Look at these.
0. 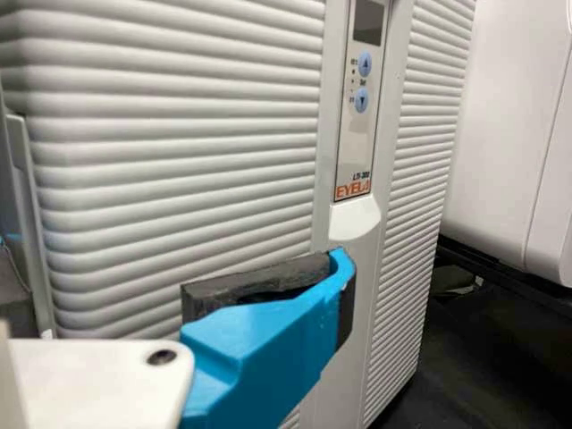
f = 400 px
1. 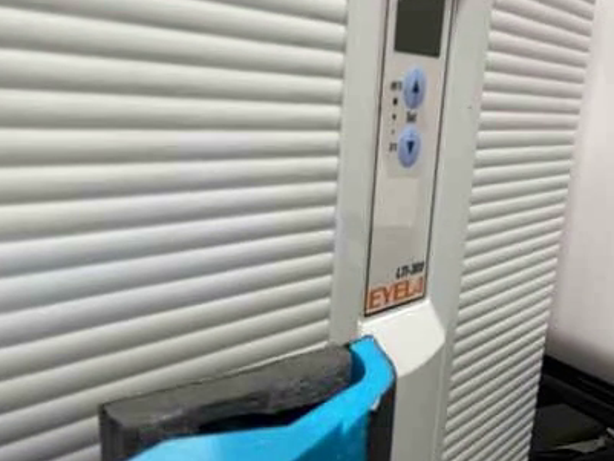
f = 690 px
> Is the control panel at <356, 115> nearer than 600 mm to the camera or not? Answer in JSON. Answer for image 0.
{"answer": true}
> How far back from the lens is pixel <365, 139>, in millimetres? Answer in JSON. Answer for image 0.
{"answer_mm": 238}
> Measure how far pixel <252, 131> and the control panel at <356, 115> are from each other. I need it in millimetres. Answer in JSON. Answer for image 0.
{"answer_mm": 77}
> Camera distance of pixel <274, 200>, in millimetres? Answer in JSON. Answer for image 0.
{"answer_mm": 192}
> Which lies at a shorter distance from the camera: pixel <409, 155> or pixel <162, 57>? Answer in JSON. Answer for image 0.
{"answer": "pixel <162, 57>"}
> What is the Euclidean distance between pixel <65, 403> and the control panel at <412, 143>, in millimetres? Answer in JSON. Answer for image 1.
{"answer_mm": 142}
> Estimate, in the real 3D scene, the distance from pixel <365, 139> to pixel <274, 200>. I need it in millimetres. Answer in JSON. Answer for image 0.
{"answer_mm": 79}
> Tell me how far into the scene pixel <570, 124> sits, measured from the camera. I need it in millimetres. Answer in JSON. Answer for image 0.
{"answer_mm": 306}
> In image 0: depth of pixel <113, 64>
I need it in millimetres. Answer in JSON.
{"answer_mm": 130}
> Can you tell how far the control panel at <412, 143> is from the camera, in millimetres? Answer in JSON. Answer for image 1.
{"answer_mm": 238}
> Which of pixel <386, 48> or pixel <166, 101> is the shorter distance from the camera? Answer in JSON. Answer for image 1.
{"answer": "pixel <166, 101>"}
